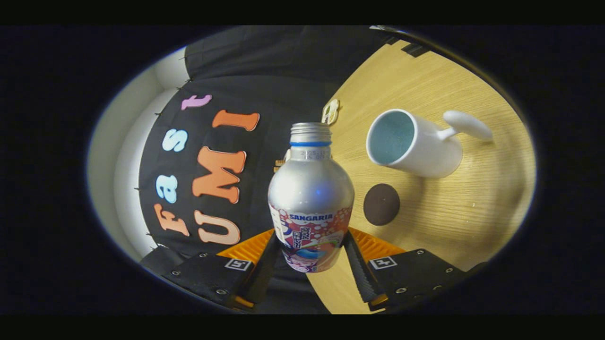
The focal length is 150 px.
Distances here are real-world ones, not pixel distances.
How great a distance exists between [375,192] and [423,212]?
0.352 feet

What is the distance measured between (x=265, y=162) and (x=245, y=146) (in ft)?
0.43

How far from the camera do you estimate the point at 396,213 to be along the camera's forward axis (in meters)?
0.18

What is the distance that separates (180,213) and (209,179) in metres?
0.31

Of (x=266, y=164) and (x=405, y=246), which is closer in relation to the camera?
(x=405, y=246)

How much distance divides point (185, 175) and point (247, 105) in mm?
533

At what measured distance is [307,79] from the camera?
674 mm

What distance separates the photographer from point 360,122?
32.4cm

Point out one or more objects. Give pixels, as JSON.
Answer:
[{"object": "worktop", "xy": [453, 217]}]

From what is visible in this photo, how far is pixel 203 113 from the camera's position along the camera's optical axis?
626 millimetres

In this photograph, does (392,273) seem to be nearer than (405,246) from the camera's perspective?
Yes

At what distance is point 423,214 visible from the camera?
13.9 centimetres

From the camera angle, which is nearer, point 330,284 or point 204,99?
point 330,284

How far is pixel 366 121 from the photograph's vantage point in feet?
0.99

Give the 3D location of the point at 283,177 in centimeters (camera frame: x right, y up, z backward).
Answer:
(-1.4, -0.1, -9.8)

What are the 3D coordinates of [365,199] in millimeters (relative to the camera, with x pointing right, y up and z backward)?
(110, -50, -268)

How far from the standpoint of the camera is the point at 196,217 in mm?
647

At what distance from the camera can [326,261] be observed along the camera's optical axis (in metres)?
0.12
